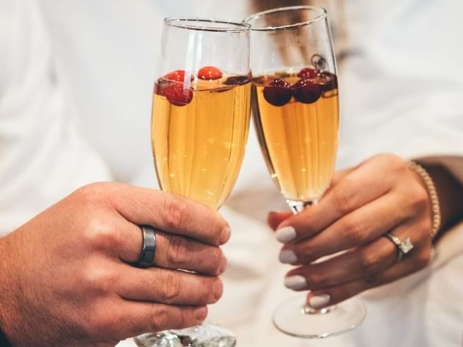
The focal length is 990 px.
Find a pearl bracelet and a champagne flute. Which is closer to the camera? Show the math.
Pearl bracelet: pixel (431, 196), depth ≈ 64.8 cm
Champagne flute: pixel (298, 133), depth ≈ 55.6 cm
Comparison: 55.6 < 64.8
Closer to the camera: champagne flute
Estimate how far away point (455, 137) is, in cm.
69.0
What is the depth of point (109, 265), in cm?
50.1
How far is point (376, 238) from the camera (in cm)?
61.5
